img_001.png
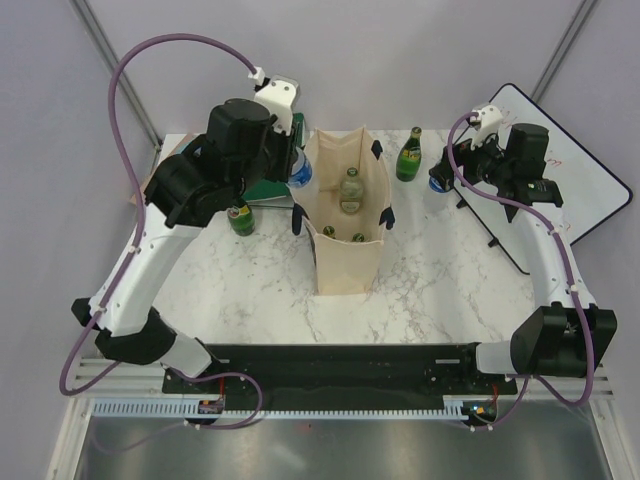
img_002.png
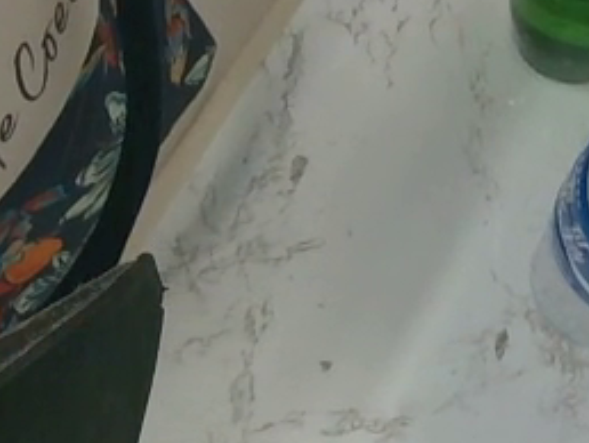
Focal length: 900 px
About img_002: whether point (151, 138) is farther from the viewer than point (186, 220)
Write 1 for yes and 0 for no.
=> 0
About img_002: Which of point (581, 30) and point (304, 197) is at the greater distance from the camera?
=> Point (304, 197)
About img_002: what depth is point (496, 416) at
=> 39.7 cm
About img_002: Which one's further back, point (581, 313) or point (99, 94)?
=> Point (581, 313)
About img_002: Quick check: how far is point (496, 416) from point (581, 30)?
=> 17.4 cm
